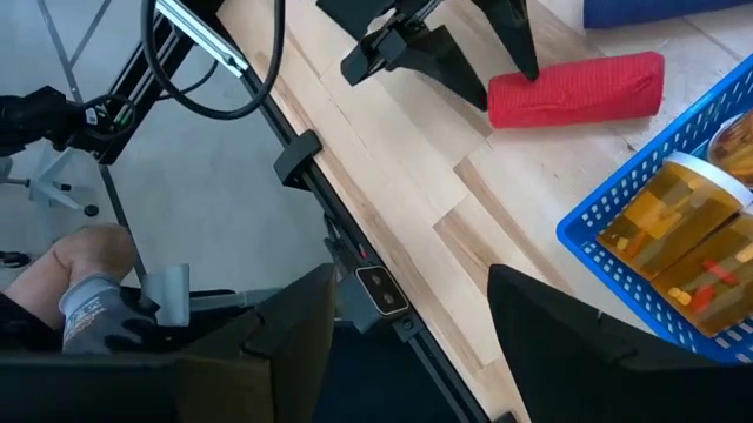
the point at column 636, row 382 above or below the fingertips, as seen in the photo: Below
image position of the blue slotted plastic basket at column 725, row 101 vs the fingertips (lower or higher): Higher
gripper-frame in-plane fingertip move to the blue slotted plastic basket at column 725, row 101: Right: 18 centimetres; up: 4 centimetres
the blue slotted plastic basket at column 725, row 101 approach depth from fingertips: 12 centimetres
